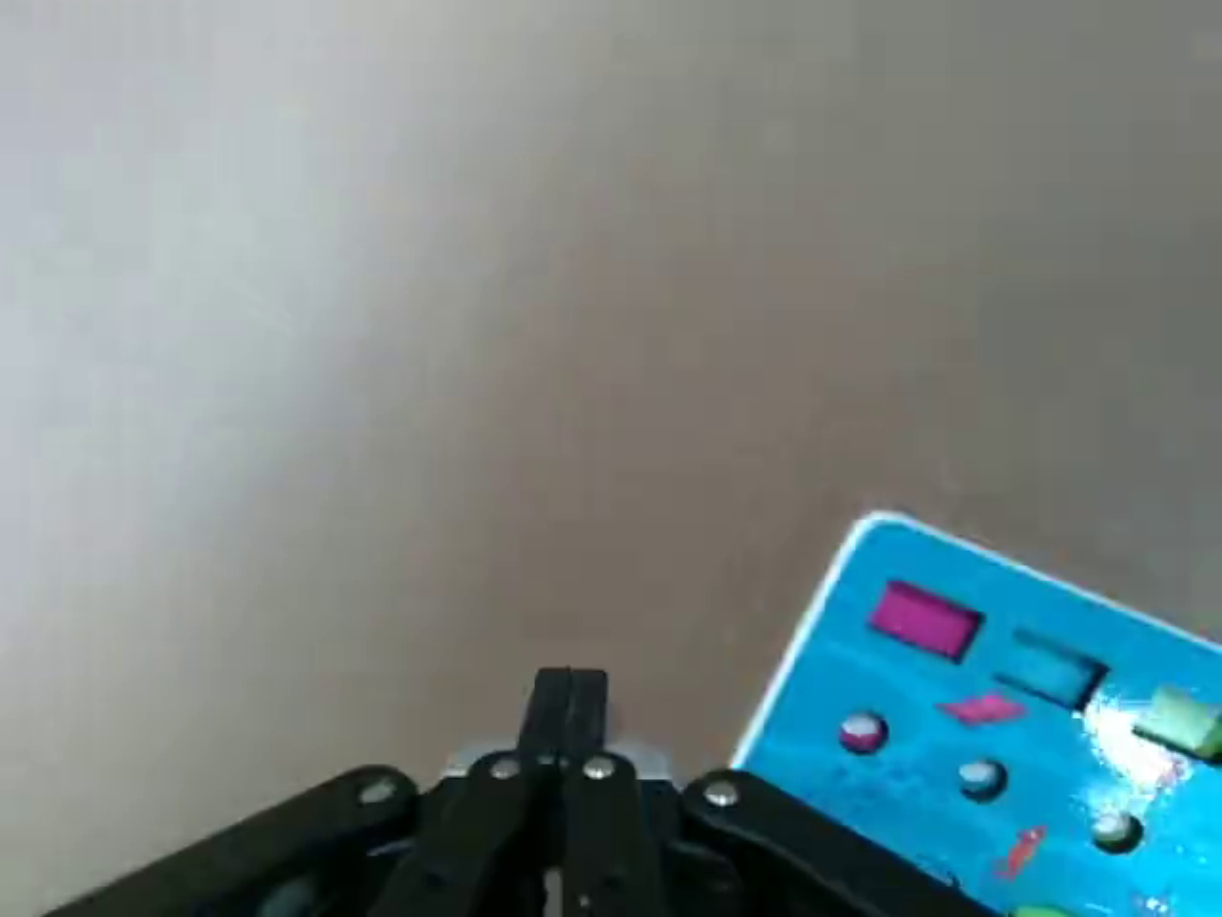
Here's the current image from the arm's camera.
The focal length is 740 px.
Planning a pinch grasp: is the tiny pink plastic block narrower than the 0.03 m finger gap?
yes
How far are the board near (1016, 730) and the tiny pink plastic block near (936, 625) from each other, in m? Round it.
0.03
